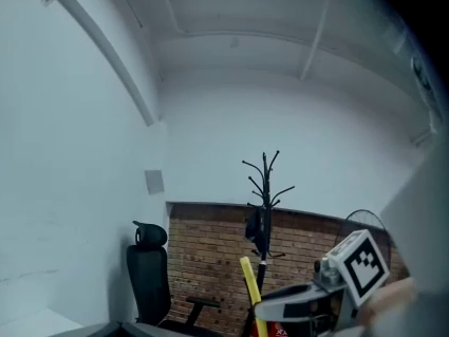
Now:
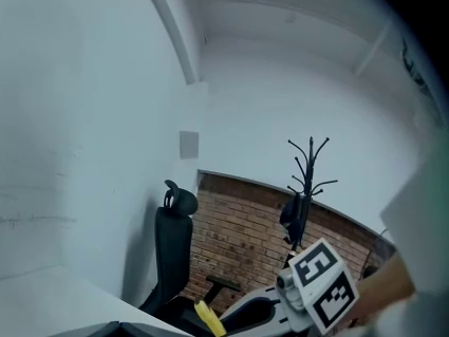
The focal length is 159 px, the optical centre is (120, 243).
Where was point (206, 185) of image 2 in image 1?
[176, 214]
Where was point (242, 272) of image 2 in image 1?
[223, 286]
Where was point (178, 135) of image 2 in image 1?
[143, 174]
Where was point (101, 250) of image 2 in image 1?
[83, 290]
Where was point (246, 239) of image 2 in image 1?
[221, 256]
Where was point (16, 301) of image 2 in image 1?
out of view
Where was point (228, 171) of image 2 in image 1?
[193, 199]
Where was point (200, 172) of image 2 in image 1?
[168, 203]
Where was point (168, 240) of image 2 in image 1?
[142, 273]
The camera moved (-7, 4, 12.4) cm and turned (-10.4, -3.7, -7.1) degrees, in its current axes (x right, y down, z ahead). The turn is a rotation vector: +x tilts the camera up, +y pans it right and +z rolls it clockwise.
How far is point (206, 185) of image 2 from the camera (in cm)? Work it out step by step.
Match in image 1: (176, 214)
Lens distortion: too large to triangulate
Depth ≈ 133.5 cm
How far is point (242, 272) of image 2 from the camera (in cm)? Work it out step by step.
Match in image 1: (223, 286)
Lens distortion: too large to triangulate
Depth ≈ 124.6 cm
